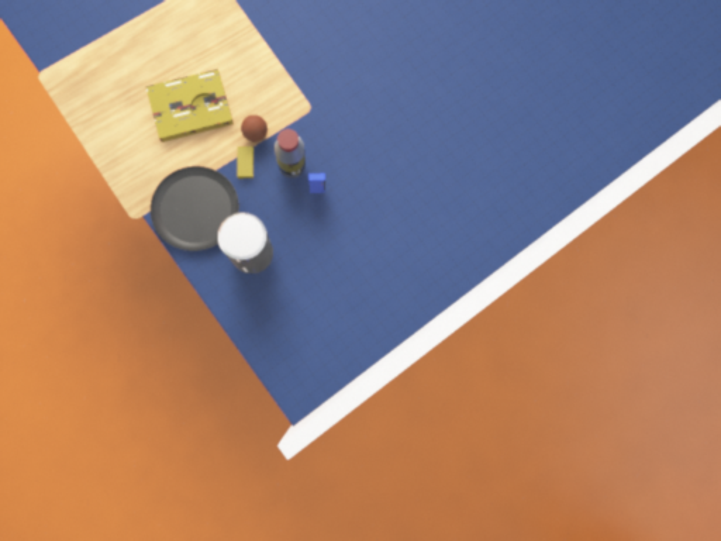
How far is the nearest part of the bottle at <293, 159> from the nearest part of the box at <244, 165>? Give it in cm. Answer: 4.0 cm
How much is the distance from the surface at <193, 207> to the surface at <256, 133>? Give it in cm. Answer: 15.4 cm
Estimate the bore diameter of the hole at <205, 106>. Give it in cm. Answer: 4.6 cm
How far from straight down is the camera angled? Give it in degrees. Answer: 11 deg
